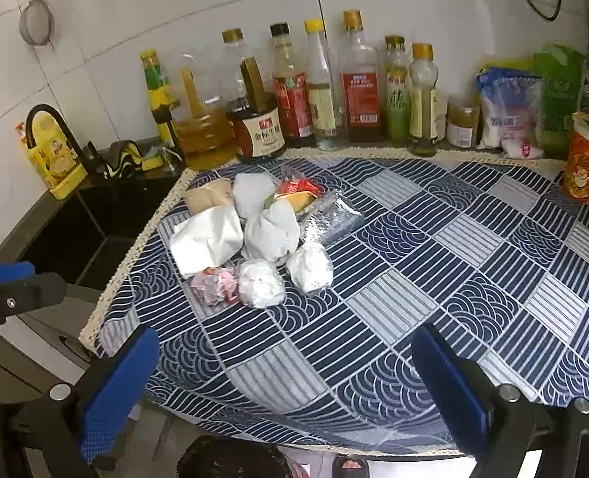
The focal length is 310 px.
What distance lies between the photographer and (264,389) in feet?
0.902

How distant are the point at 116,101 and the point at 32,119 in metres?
0.239

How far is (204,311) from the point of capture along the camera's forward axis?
0.354 m

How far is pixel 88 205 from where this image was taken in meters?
0.742

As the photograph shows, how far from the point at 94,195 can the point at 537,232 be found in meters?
0.959

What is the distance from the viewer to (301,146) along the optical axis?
59.0 centimetres

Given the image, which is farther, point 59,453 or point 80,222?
point 80,222

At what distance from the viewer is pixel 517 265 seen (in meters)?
0.312

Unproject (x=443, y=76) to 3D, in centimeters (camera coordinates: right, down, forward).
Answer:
(28.3, -30.4, 47.8)

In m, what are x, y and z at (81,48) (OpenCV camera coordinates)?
(-0.532, -0.488, 0.538)

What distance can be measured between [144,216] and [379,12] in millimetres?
694

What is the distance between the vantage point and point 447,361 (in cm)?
8.6

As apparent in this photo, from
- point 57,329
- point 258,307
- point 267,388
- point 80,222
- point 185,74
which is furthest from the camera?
point 80,222

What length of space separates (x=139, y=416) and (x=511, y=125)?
153.0 centimetres

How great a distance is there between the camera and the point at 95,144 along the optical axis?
0.746 metres

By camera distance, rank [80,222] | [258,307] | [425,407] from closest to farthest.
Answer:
[425,407], [258,307], [80,222]

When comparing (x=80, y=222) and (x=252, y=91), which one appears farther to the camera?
(x=80, y=222)

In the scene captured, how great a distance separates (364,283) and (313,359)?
10.7cm

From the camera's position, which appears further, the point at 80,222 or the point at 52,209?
the point at 80,222

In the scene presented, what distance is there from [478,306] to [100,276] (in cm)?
84.0

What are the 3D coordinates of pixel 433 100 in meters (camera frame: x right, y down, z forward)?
(0.228, -0.225, 0.437)

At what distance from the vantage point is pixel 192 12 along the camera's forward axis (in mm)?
475

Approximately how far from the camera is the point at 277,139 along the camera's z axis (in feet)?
1.832
